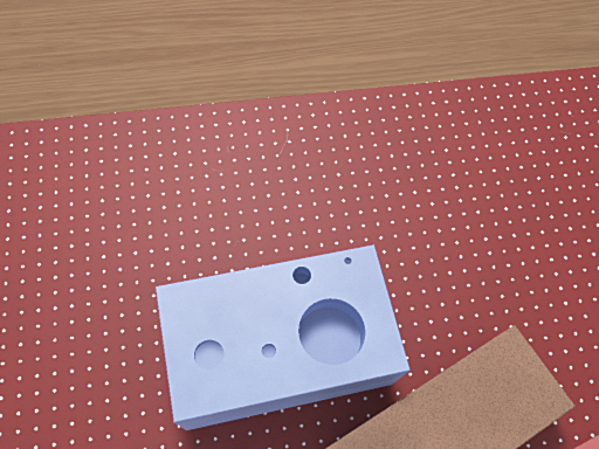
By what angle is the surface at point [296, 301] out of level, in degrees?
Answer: 0°.
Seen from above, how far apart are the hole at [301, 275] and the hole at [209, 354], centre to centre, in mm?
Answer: 88mm.
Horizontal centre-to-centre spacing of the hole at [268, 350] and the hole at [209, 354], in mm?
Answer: 42mm.
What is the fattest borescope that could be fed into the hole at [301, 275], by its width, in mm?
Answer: 14mm.
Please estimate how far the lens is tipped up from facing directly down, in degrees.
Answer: 23°.
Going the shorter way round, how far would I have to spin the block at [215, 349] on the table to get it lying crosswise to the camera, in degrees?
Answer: 12°.
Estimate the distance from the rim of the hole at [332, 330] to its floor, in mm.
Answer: 25mm.
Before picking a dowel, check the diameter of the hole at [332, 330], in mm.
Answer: 48mm.
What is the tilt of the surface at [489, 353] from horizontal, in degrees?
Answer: 0°.
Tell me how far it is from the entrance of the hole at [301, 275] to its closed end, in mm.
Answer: 16mm.
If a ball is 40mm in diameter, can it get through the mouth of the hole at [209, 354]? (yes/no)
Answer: No.
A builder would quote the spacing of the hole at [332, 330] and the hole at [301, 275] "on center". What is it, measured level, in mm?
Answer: 47mm.
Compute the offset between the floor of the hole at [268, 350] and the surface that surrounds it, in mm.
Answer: 6mm.
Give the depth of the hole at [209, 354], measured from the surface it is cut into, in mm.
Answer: 6mm.
